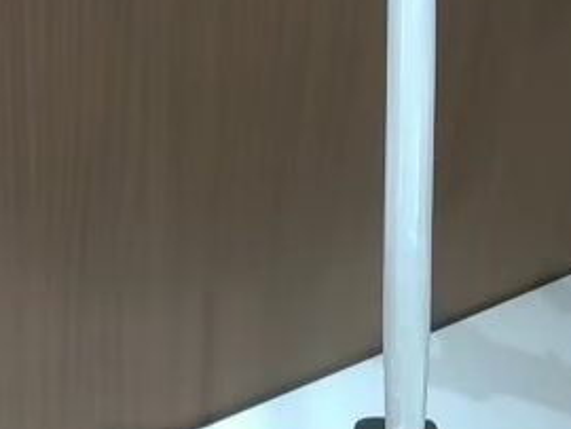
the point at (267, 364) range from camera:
55.8 cm
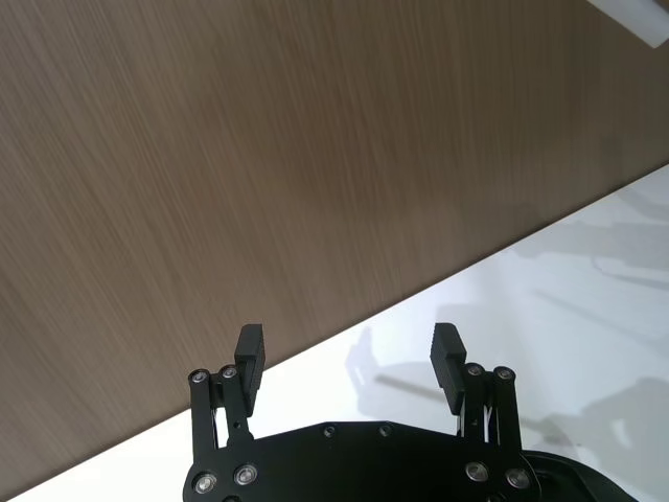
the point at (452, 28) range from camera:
39.4 cm
